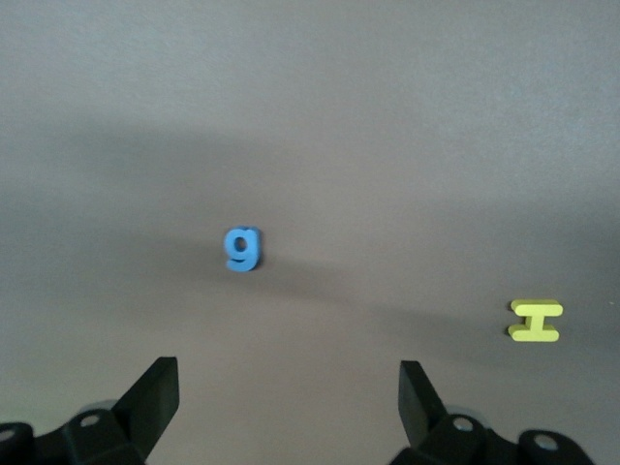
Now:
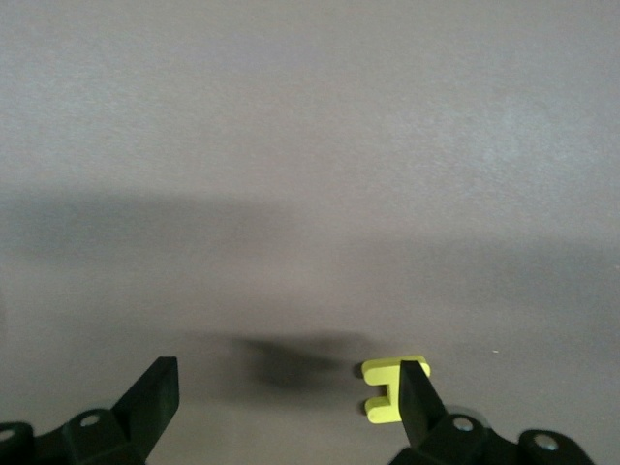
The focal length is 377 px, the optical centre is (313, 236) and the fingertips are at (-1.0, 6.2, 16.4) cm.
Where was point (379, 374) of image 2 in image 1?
[527, 309]
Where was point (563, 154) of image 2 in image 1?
out of view
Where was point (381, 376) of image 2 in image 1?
[528, 310]
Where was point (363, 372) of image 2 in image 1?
[513, 307]
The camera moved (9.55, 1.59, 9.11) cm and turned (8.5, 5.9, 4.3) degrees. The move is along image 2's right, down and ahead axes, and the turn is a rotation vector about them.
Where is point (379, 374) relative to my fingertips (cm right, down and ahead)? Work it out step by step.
Match in image 1: (527, 309)
Lens distortion: small
Without the rotation = (527, 309) rotated by (-8.5, -5.9, -4.3) degrees = (492, 349)
Parallax in x = 492 − 379 = 113 px
Pixels from centre = 492 − 313 = 179 px
Depth = (focal length × move right − pixels from centre × move ahead) ÷ parallax = (377 × 9.55 − 179 × 9.11) ÷ 113 = (3600.35 − 1630.69) ÷ 113 = 1969.66 ÷ 113 = 17.4 cm
Right of the camera = (x − centre x) × depth ÷ focal length = (379 − 313) × 17.4 ÷ 377 = 3.0 cm
Down from the camera = (y − centre y) × depth ÷ focal length = (374 − 236) × 17.4 ÷ 377 = 6.4 cm
Offset = (right, down, depth) − fingertips = (3.0, 6.4, 17.4) − (-1.0, 6.2, 16.4) = (4.0, 0.2, 1.0) cm
Is that point where the fingertips would close? maybe
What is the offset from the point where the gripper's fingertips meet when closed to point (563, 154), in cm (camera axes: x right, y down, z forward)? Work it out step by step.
Match in image 1: out of view, so can't triangulate
Estimated depth ≈ 17.0 cm
Right of the camera ≈ 11.4 cm
Down from the camera ≈ -3.8 cm
Offset = (right, down, depth) − fingertips = (11.4, -3.8, 17.0) − (-1.0, 6.2, 16.4) = (12.4, -10.0, 0.6) cm
Is that point where the fingertips would close? no
